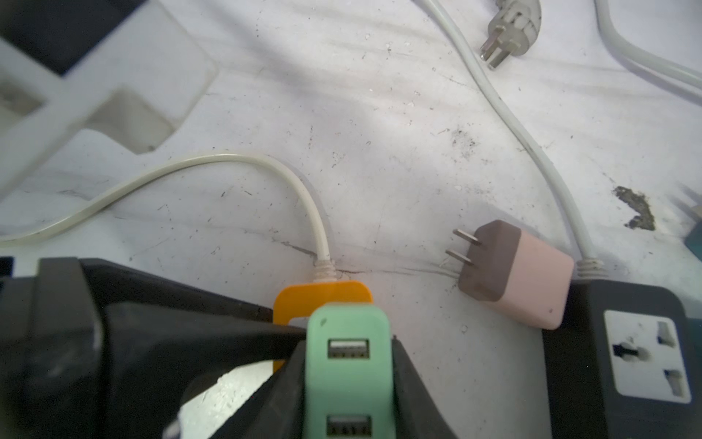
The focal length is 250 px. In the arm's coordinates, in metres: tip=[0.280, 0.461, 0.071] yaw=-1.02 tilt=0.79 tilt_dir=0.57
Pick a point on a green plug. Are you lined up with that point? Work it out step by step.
Green plug: at (348, 333)
Where the gripper would land, going straight down: (343, 353)
Gap right in the picture ≈ 0.002 m
Gap up in the picture ≈ 0.008 m
Picture right, in the arm's axes = (cos(yaw), sin(yaw)) = (cos(-1.02), sin(-1.02)) = (0.523, -0.852)
Picture up, in the arm's axes = (-sin(yaw), cos(yaw)) = (0.852, 0.523)
Move = gap right × picture right + gap up × picture up = 0.002 × (0.523, -0.852) + 0.008 × (0.852, 0.523) = (0.008, 0.002) m
Goal = tip + move = (0.280, 0.461) + (0.008, 0.002) = (0.288, 0.463) m
Length of the move = √(0.008² + 0.002²) = 0.008 m
Lined up (within 0.02 m)? 0.008 < 0.02, so yes
